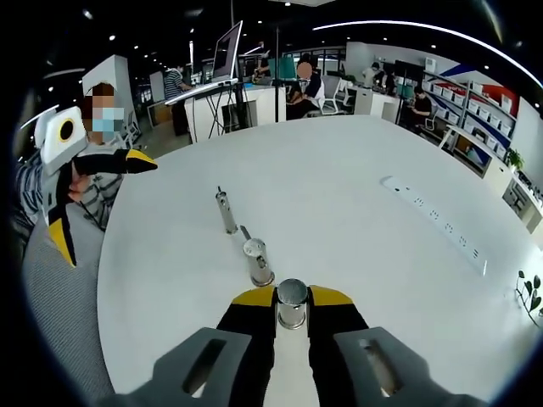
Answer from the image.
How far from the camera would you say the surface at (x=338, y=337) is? 51 millimetres
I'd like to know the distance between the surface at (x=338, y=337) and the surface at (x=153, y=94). 5298 millimetres
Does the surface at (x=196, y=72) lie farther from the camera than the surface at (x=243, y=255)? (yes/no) yes
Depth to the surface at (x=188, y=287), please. 177 millimetres
